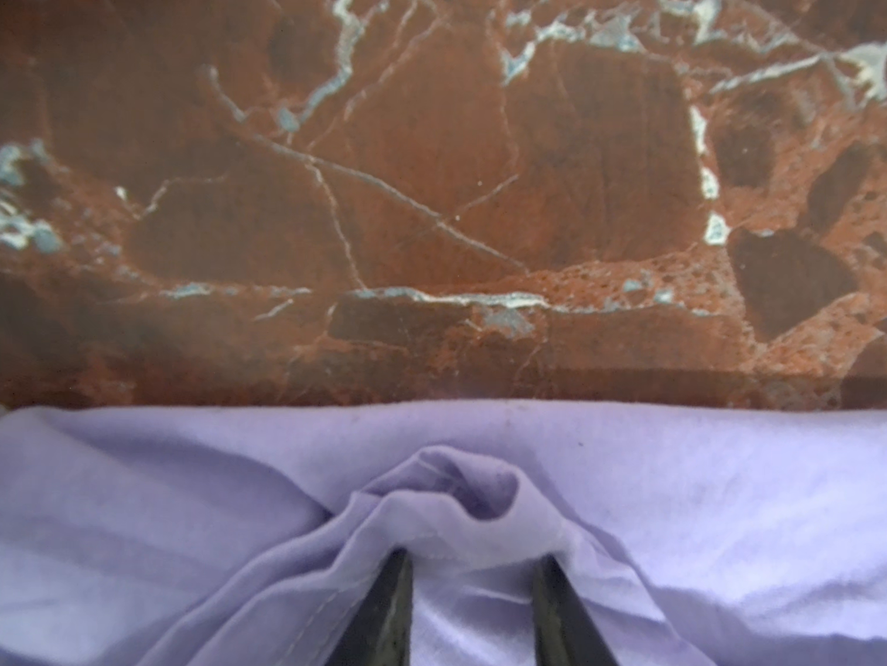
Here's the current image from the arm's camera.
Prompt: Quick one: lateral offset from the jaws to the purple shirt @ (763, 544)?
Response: 2.8 inches right.

